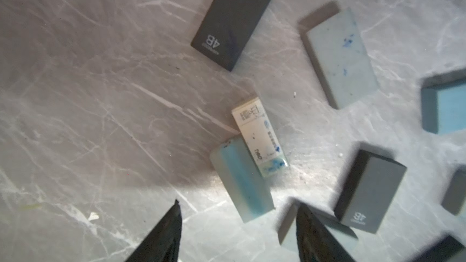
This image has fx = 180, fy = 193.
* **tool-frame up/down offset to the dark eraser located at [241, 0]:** Move 9 centimetres up.
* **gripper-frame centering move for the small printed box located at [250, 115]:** Right 1 centimetre and up 4 centimetres.
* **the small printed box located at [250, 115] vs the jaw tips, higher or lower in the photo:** Higher.
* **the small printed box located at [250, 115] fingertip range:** 5 centimetres.
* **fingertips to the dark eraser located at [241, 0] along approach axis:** 4 centimetres.
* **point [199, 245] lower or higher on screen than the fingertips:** Lower.
